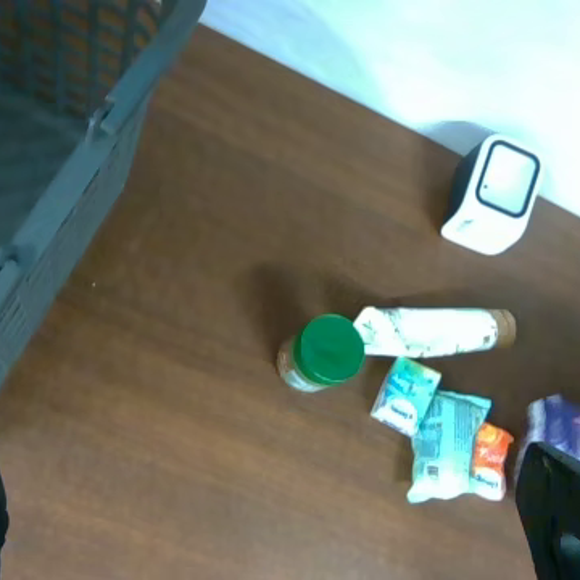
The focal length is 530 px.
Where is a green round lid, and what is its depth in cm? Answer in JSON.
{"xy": [329, 343], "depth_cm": 50.4}
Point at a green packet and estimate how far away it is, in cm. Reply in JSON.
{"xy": [411, 381], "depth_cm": 57.7}
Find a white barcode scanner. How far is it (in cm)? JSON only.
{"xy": [497, 182], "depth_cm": 64.3}
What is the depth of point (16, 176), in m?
0.527
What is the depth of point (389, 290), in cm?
64.3
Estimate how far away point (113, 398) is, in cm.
51.7
